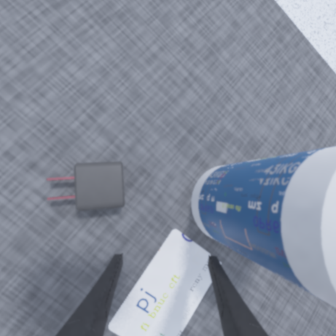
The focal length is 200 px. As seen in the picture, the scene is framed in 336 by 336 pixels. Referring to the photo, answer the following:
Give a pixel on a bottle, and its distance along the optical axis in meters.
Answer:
[317, 223], 0.065 meters

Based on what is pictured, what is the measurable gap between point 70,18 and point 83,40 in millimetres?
19

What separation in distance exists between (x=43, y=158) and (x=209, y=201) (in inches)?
4.79

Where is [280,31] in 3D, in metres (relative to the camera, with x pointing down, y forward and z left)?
(-0.141, 0.210, -0.116)

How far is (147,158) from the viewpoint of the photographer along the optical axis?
0.165 meters

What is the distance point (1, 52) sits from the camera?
144 millimetres

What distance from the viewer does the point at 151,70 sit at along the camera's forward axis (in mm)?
171

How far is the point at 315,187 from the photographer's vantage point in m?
0.070

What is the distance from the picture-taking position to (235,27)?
19.6 centimetres

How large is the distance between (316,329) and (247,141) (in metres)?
0.193

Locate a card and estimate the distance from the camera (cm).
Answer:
[165,293], 16.0 cm

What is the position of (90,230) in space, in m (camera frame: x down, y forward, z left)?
(0.046, 0.150, 0.057)

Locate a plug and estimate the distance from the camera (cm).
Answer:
[96,186], 13.2 cm

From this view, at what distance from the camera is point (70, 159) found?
5.91 inches

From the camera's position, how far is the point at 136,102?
0.166 metres

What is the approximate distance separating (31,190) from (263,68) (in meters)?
0.229

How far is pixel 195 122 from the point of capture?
178 mm
